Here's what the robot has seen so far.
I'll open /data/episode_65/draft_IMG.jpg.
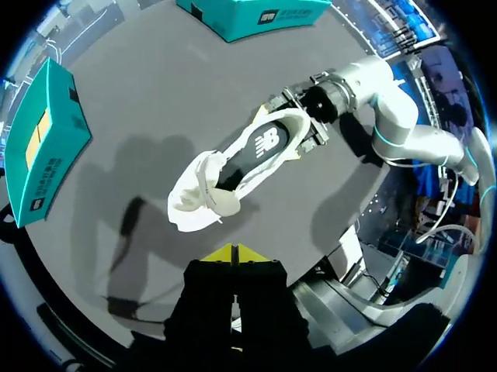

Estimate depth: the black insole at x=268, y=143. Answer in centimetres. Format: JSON {"estimate_cm": 29.0}
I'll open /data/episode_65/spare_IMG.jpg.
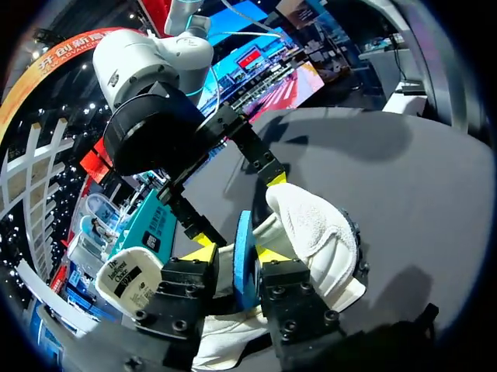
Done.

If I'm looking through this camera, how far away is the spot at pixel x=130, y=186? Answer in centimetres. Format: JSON {"estimate_cm": 424.4}
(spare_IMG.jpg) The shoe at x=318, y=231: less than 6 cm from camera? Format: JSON {"estimate": false}
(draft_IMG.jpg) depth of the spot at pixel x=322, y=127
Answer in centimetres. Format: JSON {"estimate_cm": 27.1}
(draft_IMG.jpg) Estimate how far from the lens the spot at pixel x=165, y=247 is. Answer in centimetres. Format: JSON {"estimate_cm": 30.9}
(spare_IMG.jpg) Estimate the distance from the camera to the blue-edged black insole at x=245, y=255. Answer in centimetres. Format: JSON {"estimate_cm": 9.9}
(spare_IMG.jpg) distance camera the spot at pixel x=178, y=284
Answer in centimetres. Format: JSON {"estimate_cm": 6.6}
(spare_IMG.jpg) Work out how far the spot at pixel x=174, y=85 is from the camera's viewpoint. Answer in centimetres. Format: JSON {"estimate_cm": 16.4}
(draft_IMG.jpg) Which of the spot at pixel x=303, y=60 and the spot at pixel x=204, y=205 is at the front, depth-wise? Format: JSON {"estimate": "spot at pixel x=204, y=205"}
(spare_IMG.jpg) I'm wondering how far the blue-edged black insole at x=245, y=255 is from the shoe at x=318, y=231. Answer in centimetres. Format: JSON {"estimate_cm": 4.9}
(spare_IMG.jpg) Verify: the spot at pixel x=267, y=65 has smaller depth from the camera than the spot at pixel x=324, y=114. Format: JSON {"estimate": false}
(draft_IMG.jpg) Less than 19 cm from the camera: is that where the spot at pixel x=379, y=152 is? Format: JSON {"estimate": false}
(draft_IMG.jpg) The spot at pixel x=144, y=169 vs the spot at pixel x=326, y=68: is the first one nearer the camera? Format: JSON {"estimate": true}
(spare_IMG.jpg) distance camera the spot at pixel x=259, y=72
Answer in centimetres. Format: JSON {"estimate_cm": 206.5}
